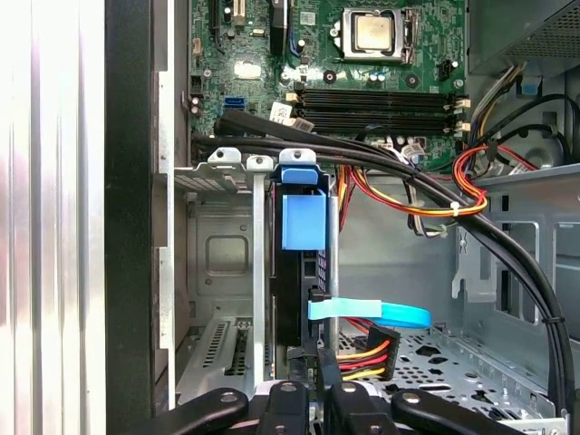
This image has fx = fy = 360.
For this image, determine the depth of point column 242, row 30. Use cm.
About 30.6 centimeters.
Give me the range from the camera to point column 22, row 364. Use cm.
It's roughly 31.0 centimeters from the lens.
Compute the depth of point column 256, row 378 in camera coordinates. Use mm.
It's about 171 millimeters away.
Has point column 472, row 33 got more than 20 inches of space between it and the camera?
No
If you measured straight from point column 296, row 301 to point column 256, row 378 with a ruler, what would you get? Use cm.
Estimated: 4.1 centimeters.
